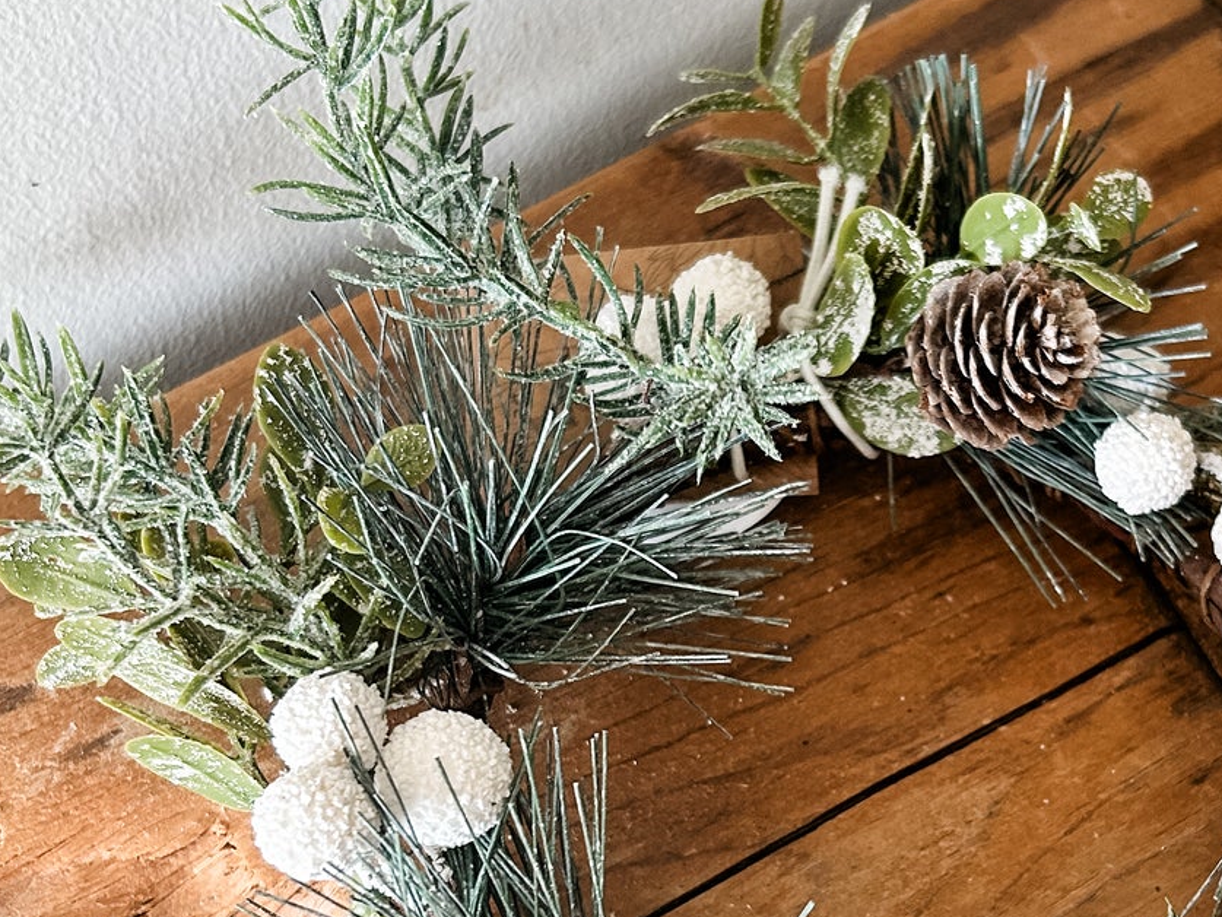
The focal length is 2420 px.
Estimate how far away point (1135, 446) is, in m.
0.418
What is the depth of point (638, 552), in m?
0.413
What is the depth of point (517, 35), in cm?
47.6
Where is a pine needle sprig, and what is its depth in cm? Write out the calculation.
Position in the image: (524, 511)
Endpoints: (294, 387), (773, 651)
Span in the image = sqrt((773 - 294)**2 + (651 - 387)**2) = 547 px
Real span ~ 9.4 cm
Distance = focal length * real span / span in the image = 2420 * 9.4 / 547 = 41.6 cm
